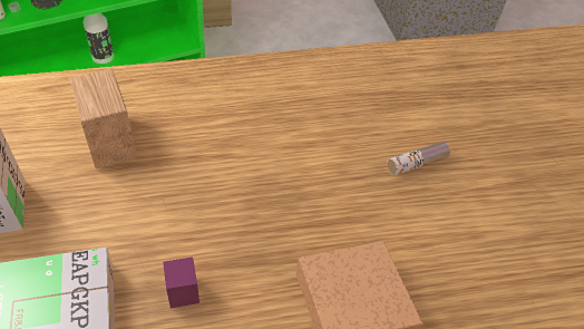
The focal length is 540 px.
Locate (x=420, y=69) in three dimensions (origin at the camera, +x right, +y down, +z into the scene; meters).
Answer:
(0.159, -0.117, 0.699)

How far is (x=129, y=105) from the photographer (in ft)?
2.033

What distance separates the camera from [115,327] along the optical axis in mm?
434

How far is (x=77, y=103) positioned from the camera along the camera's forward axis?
516 mm

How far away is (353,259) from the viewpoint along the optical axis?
0.467 m

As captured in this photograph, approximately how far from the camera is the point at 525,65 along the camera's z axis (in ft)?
2.354

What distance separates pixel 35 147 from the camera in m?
0.564

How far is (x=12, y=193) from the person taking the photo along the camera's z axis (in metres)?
0.479

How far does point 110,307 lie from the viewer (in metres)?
0.426

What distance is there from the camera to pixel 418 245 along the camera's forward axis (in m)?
0.516
